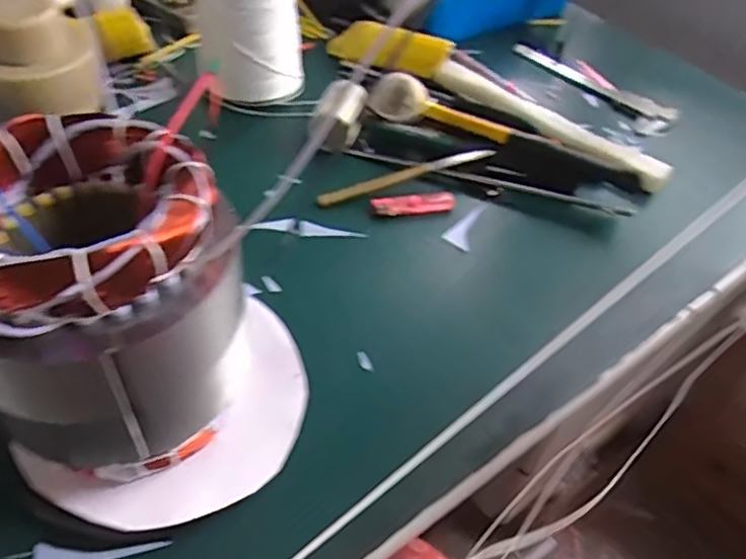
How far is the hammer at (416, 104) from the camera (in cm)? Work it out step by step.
Edge pixels: (378, 80), (505, 143)
Physical size across the line of sight: about 15.0 cm
Size in the image = sqrt((505 - 378)^2 + (143 - 80)^2) = 142 px
Focal length: about 620 px
Depth = focal length * physical size / size in the image = 620 * 15.0 / 142 = 65.5 cm
